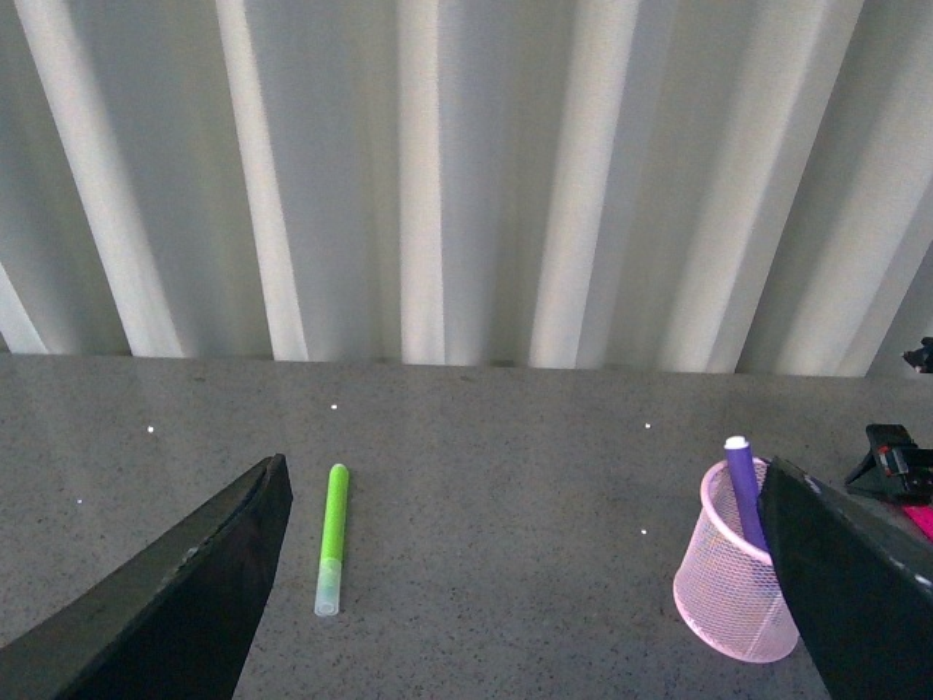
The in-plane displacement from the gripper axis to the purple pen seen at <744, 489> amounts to 17.1 cm to the right and 19.1 cm down.
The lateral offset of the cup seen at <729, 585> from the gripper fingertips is 15.1 cm to the right.
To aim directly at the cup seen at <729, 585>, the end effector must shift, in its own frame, down.
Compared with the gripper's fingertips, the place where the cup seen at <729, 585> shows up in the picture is lower.
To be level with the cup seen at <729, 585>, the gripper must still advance 15.7 cm.
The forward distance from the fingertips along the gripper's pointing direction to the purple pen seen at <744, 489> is 20.4 cm.
